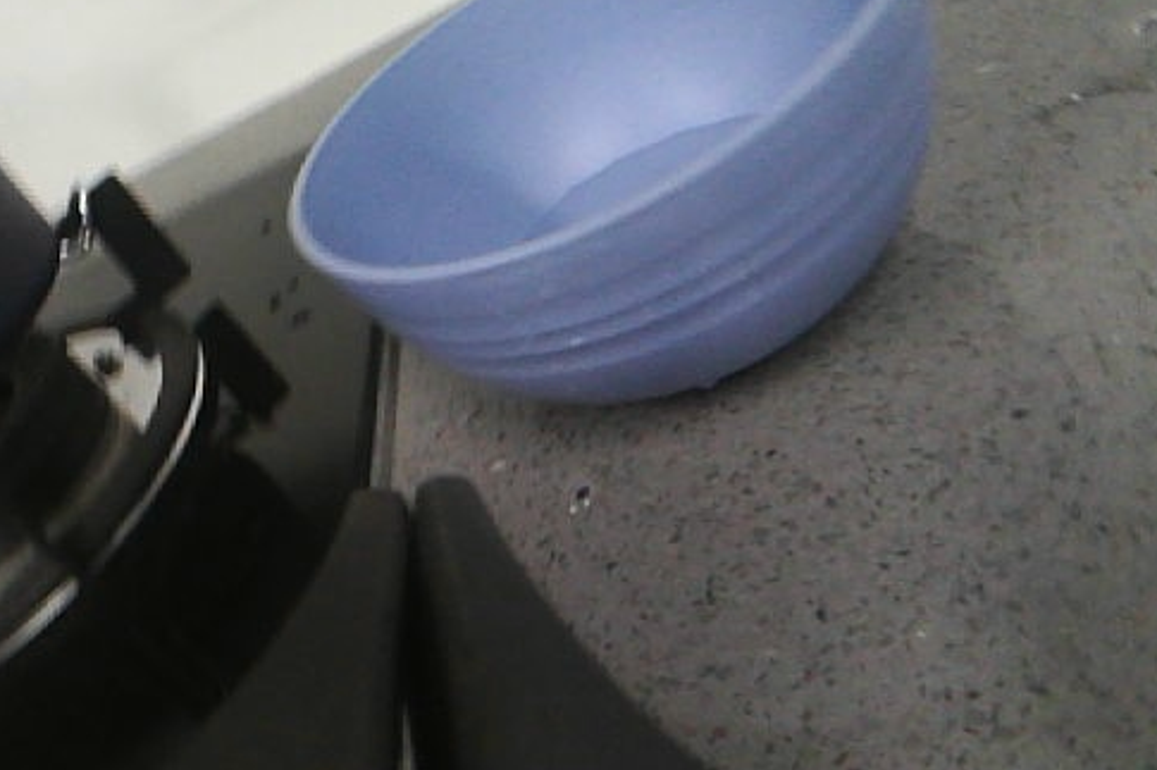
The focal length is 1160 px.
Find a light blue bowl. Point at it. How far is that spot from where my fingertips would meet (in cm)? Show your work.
Where the fingertips would meet: pixel (426, 568), depth ≈ 11.7 cm
Light blue bowl: pixel (597, 182), depth ≈ 33.3 cm
Forward = object depth - fingertip depth = 33.3 - 11.7 = 21.6 cm
Right of the fingertips ≈ 5.0 cm
Down from the fingertips ≈ -5.2 cm
Total distance = √(forward² + right² + down²) = √(21.6² + 5.0² + (-5.2)²) = 22.8 cm
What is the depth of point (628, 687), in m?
0.216
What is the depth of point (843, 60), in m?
0.198
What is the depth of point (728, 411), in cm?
25.7
